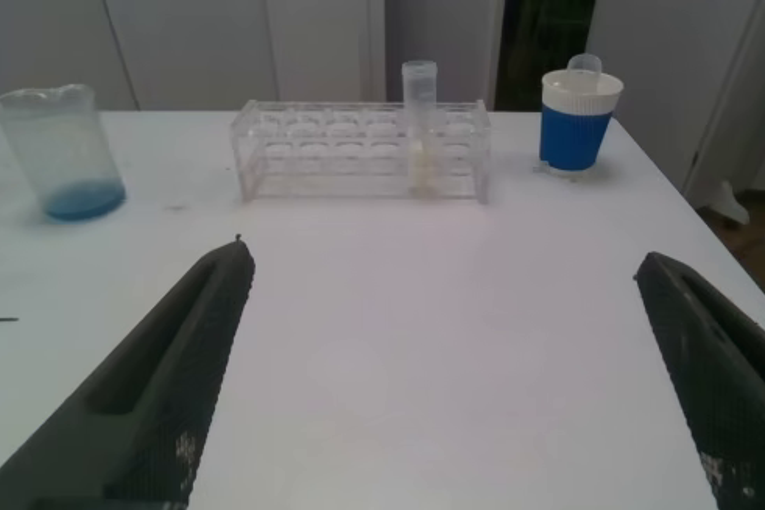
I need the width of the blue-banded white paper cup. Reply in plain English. Around 6.3 centimeters, I'd say.
